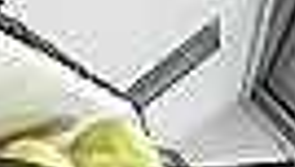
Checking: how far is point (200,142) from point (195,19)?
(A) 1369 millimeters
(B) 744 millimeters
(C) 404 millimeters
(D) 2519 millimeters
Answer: D
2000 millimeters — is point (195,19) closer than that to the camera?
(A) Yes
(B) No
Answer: A
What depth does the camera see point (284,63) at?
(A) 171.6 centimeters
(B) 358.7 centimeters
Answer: B
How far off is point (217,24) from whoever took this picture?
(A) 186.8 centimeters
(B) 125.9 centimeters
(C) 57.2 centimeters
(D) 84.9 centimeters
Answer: A
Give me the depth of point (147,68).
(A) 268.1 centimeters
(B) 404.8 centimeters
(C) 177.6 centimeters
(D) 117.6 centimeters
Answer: C
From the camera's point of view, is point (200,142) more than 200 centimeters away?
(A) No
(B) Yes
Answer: B
